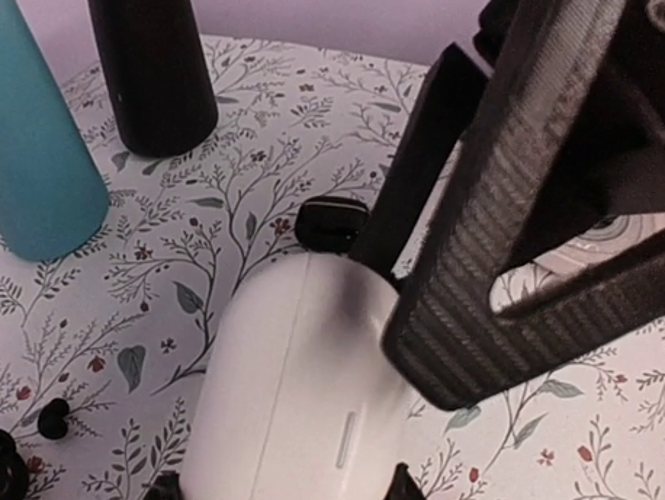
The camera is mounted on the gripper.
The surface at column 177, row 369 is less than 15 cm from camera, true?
No.
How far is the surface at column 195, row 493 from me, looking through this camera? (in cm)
7.8 cm.
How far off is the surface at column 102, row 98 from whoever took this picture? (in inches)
20.3 in.
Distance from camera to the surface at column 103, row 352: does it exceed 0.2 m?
Yes.
